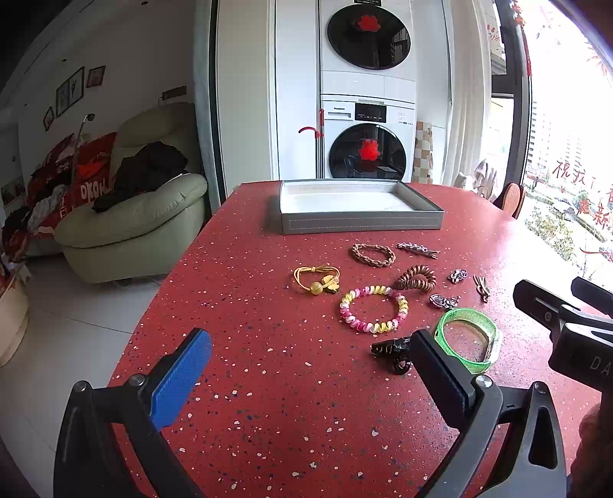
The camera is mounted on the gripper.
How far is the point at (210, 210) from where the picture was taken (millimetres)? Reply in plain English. It's about 1296 mm away.
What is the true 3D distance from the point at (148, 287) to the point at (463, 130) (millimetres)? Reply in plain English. Close to 2015 mm.
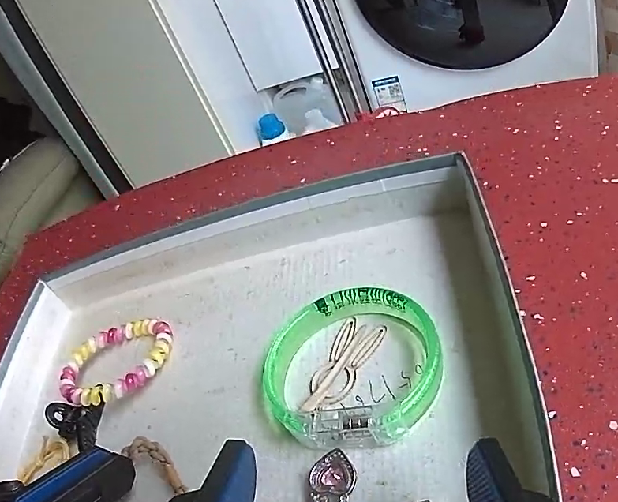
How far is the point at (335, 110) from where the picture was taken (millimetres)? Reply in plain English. It's about 1187 mm away.
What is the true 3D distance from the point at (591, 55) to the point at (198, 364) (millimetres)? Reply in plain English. Close to 1191 mm.
